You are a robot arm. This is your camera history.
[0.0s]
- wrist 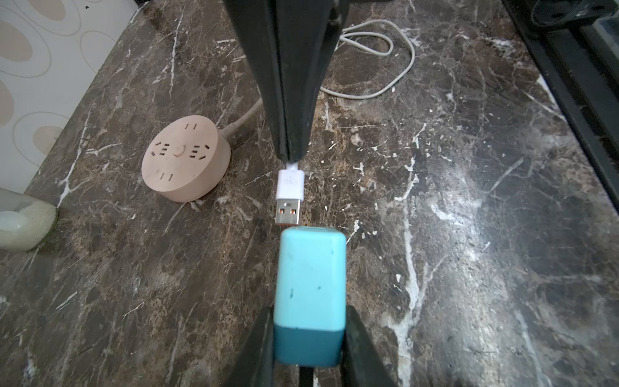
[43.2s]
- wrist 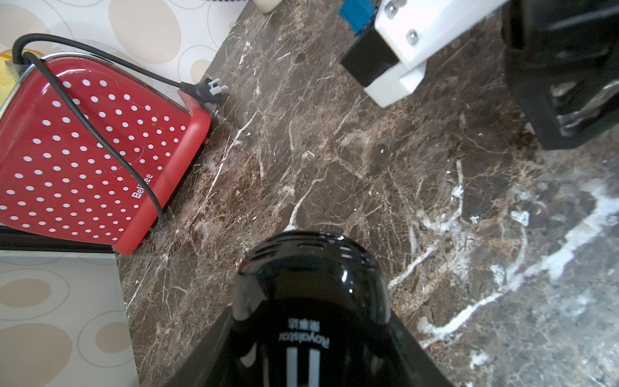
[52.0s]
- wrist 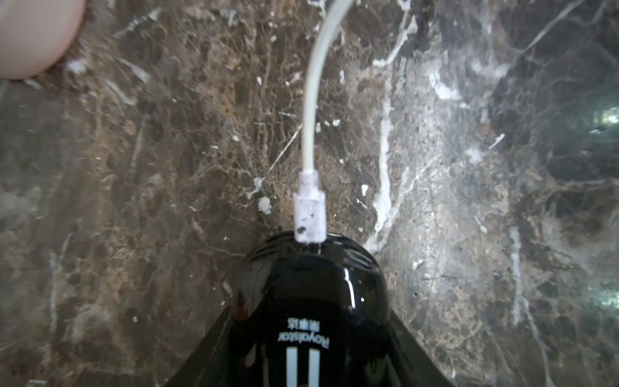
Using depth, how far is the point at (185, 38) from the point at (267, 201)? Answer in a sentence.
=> distance from the point at (185, 38) to the point at (267, 201) is roughly 0.106 m
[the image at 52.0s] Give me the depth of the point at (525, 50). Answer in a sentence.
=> Looking through the camera, the point at (525, 50) is about 0.114 m away.
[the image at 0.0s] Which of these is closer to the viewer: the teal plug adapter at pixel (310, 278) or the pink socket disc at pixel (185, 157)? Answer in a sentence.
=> Of the teal plug adapter at pixel (310, 278) and the pink socket disc at pixel (185, 157), nearest the camera position is the teal plug adapter.
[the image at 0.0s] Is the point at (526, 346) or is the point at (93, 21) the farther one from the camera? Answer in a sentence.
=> Out of the point at (526, 346) and the point at (93, 21), the one further from the camera is the point at (93, 21).
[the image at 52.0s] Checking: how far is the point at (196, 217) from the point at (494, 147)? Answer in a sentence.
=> Between the point at (196, 217) and the point at (494, 147), the distance is 0.171 m.
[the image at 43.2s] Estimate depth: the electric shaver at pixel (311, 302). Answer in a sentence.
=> The camera is separated from the electric shaver at pixel (311, 302) by 0.065 m.
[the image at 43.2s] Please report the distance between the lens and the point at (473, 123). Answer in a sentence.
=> The point at (473, 123) lies at roughly 0.176 m from the camera.
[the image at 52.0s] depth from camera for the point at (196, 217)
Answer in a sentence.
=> The picture puts the point at (196, 217) at a depth of 0.131 m.
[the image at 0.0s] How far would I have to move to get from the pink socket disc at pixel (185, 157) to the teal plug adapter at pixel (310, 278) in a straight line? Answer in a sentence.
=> The actual distance between the pink socket disc at pixel (185, 157) and the teal plug adapter at pixel (310, 278) is close to 0.229 m.
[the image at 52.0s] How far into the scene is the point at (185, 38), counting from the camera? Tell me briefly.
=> The camera depth at the point at (185, 38) is 0.132 m.
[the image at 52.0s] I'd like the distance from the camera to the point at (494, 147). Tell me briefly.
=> The point at (494, 147) sits 0.115 m from the camera.
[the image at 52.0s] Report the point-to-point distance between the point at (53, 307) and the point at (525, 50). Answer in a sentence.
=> The actual distance between the point at (53, 307) and the point at (525, 50) is close to 0.312 m.
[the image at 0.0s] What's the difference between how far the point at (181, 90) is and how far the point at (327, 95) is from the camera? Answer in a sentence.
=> Compared with the point at (327, 95), the point at (181, 90) is farther from the lens by 0.079 m.
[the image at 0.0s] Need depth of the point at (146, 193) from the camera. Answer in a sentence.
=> The distance between the lens and the point at (146, 193) is 0.280 m.
